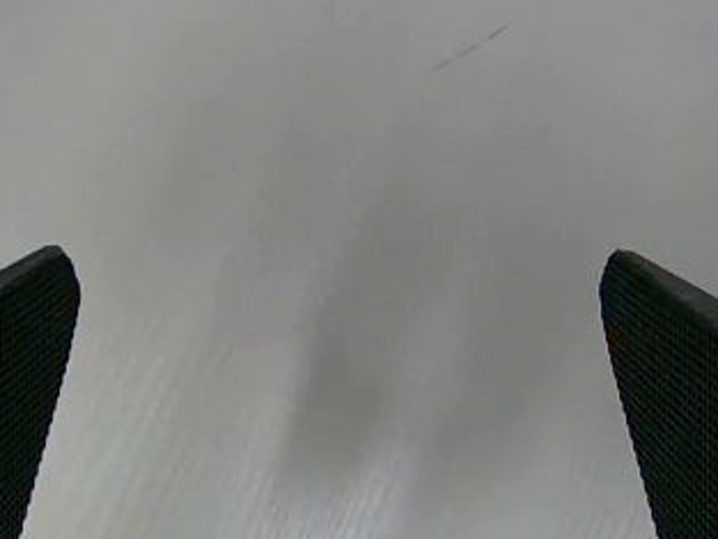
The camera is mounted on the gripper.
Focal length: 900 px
Would you say the point at 310,427 lies more than 30 in from where the camera is? True or false? -> false
Depth estimate for the point at 154,205, please. -> roughly 11.9 in
What depth would a depth sensor at the camera report for the point at 636,505? -> roughly 10.7 in
